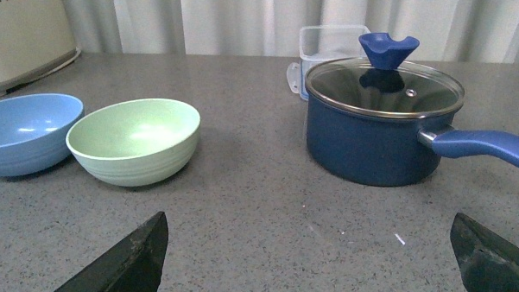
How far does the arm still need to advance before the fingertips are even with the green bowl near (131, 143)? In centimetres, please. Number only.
28.8
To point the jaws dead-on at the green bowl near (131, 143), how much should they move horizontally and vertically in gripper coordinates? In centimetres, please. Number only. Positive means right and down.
-18.5, 14.1
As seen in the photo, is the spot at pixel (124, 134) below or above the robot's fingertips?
above
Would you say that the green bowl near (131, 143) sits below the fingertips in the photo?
no
